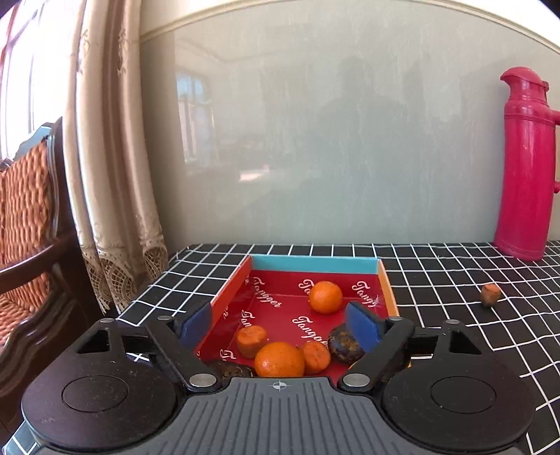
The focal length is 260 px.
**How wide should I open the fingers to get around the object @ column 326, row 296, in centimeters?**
3.9 centimetres

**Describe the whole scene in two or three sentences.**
A red tray holding several rounded orange and dark items sits on a black table with a pale grid pattern. A tall red jug-like container stands at the right, and a woven brown seat back and a light curtain are at the left. Black gripper parts fill the bottom of the view, and a plain pale wall is behind the table.

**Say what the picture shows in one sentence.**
The picture shows a black gripper in front of a red tray of rounded orange and dark items on a dark grid-patterned table.

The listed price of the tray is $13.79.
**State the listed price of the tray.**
$13.79

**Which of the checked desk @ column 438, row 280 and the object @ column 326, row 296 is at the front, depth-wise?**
The object @ column 326, row 296

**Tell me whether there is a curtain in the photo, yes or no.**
Yes, there is a light-coloured curtain on the left.

